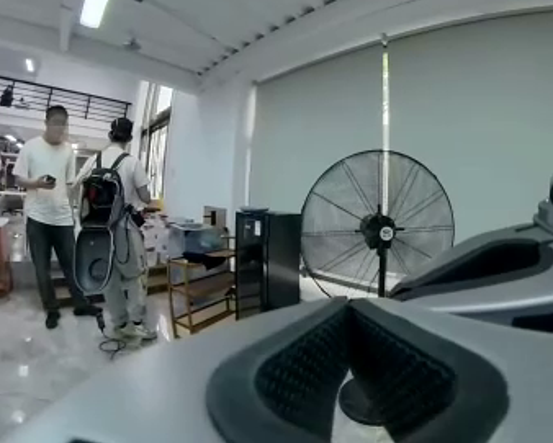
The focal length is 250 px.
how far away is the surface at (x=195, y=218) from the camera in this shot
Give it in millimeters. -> 3680 mm
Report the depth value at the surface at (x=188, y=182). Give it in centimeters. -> 381.1 cm
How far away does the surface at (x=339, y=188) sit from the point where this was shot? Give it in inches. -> 45.5 in
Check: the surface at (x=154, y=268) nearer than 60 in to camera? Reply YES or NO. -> NO
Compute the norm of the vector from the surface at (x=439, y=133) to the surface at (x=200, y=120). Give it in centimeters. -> 325.6 cm
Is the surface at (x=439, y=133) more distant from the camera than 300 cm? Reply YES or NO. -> NO
